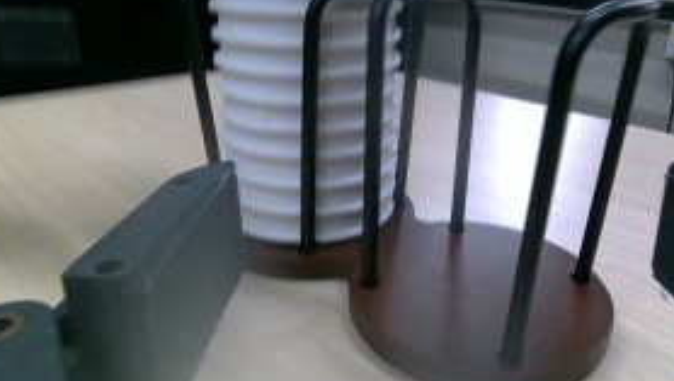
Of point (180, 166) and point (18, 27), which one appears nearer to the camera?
point (18, 27)

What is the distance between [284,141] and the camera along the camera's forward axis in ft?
0.748

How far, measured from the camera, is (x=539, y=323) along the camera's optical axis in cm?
19.4

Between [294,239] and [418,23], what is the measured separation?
115 millimetres

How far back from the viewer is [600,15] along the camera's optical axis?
12.6cm

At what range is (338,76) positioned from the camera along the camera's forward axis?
0.708 ft

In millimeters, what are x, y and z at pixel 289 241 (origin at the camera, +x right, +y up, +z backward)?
(-21, -23, -245)

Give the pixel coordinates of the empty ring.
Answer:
[471, 304]

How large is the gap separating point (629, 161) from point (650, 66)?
1.107 metres

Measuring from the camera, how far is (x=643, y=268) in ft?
0.810

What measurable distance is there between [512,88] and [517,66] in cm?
6.9

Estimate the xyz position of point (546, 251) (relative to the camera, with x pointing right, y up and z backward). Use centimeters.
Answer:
(9.8, -2.8, -23.8)

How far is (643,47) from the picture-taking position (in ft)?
0.562

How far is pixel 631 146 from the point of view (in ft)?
1.374

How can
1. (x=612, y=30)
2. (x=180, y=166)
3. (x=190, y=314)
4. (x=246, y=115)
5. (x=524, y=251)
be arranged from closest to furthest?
(x=190, y=314) < (x=524, y=251) < (x=246, y=115) < (x=180, y=166) < (x=612, y=30)

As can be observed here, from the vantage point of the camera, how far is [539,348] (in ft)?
0.594

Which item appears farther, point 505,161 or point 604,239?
point 505,161

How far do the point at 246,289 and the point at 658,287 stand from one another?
0.616ft
